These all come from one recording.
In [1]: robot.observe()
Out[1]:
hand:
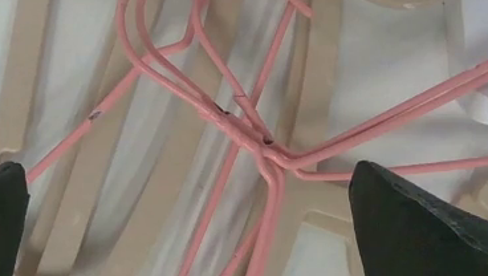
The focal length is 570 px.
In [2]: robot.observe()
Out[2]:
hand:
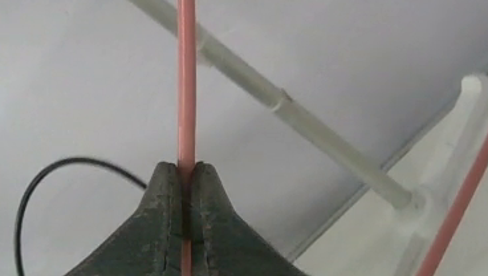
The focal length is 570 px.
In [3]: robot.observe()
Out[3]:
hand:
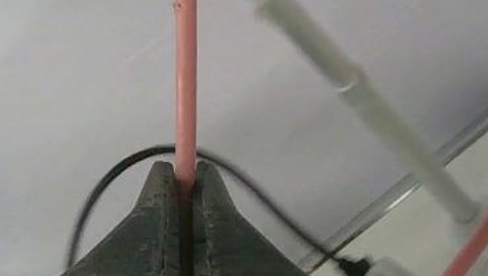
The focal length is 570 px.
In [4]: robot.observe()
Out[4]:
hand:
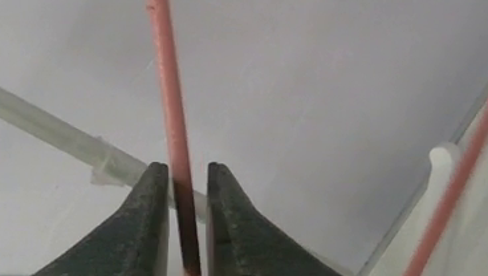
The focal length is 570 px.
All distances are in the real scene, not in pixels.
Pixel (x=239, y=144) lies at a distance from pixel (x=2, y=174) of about 275 millimetres.
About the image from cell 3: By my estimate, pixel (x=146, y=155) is 684 millimetres from the camera.
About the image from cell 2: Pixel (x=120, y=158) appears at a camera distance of 803 millimetres.
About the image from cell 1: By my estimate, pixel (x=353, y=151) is 303 millimetres from the camera.
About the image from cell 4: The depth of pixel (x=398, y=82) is 711 millimetres.
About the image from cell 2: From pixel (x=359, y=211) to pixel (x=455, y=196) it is 162 millimetres.
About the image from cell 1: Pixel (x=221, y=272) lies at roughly 286 millimetres from the camera.
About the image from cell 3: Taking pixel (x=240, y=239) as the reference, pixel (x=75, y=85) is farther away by 530 millimetres.
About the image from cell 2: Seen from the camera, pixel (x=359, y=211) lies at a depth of 786 millimetres.
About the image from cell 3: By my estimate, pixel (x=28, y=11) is 570 millimetres from the camera.
